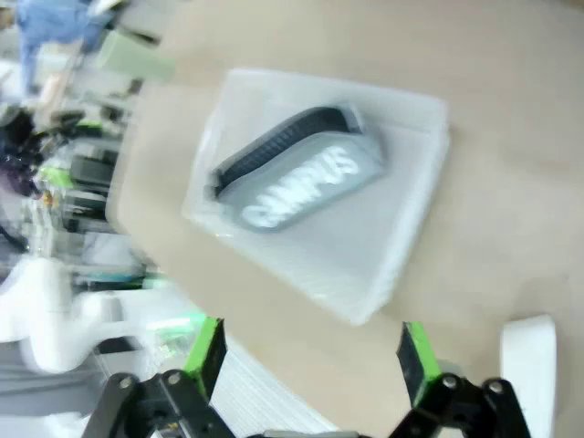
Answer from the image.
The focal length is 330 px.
between the basket located at <401, 246> and pixel <280, 46> which is further from camera
Pixel <280, 46>.
What distance separates the pouch located at <306, 178> from the camera? Roughly is fine.
About 31 cm.
How far into the scene is pixel <302, 259>, counting from the camera? Roughly is fine.
About 37 cm.
So how far away from us is pixel <257, 130> in this picture? Roughly is fine.
About 43 cm.
What's the depth of pixel <230, 331> in this frame? Roughly is fine.
About 46 cm.
